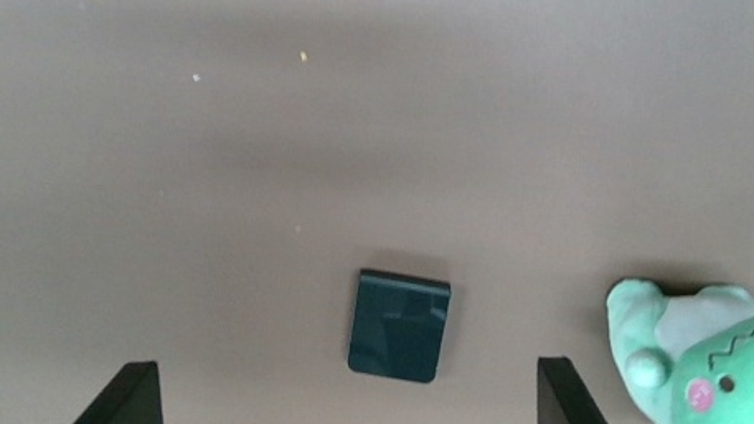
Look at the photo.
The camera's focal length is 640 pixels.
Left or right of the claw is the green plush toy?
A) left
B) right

B)

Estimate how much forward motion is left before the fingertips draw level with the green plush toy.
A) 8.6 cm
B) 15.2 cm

B)

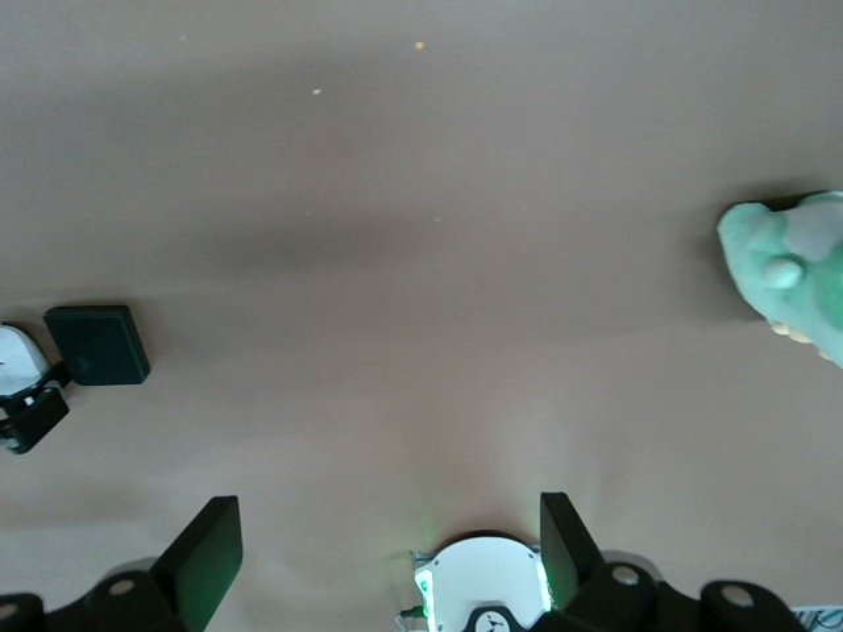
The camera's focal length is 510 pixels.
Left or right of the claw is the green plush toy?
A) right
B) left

A)

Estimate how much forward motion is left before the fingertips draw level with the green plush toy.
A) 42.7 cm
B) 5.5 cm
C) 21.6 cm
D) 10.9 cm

C)

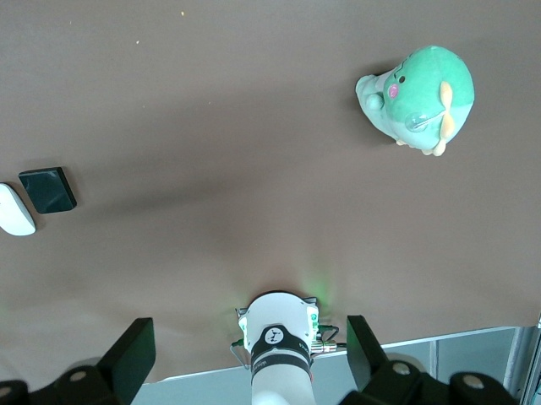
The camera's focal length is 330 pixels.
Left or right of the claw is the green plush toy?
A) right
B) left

A)

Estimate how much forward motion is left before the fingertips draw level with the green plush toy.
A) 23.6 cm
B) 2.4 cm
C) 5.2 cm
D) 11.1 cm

A)

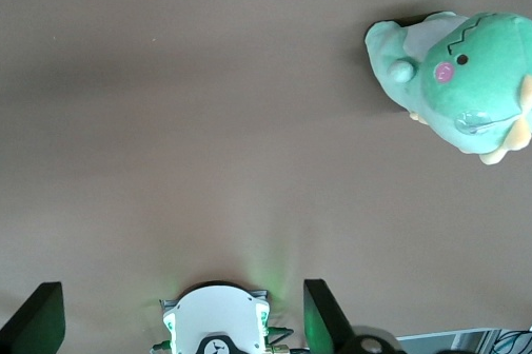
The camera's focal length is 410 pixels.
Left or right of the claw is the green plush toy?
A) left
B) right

B)

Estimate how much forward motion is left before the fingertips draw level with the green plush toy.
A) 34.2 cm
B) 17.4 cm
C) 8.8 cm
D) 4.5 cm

B)

